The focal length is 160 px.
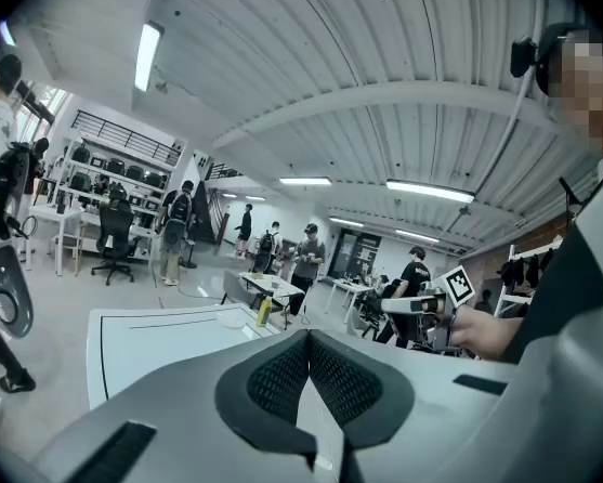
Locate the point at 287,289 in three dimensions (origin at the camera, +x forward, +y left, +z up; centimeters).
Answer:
(214.4, 19.3, -65.0)

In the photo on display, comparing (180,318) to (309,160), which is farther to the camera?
(309,160)

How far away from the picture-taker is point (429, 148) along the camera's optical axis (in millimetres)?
1677

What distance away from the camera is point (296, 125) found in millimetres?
2243

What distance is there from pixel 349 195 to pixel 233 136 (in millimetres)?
3026

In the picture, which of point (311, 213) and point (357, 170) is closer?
point (357, 170)

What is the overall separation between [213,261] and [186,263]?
3.575 feet

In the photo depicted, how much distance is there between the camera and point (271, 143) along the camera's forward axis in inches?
115.83

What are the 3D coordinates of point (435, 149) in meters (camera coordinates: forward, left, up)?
(1.625, -1.732, 1.233)

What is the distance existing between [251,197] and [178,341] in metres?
5.972

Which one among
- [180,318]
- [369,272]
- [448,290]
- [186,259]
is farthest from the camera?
[369,272]

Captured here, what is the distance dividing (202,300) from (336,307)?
323.6 cm

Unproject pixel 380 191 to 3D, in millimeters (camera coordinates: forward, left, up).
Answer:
(3300, -1713, 1121)

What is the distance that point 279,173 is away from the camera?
4.290 m

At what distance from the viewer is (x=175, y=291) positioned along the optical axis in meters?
2.187

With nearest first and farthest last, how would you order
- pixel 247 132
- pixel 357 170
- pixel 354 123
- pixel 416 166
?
pixel 354 123
pixel 416 166
pixel 247 132
pixel 357 170

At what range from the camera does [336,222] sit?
18.045 ft

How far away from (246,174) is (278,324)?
3.944 meters

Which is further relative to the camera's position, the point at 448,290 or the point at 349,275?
the point at 349,275

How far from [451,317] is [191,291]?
3143mm

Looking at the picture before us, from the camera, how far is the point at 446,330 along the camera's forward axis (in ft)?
0.720

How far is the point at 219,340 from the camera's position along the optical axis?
23.11 inches

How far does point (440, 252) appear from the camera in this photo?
4.520 metres
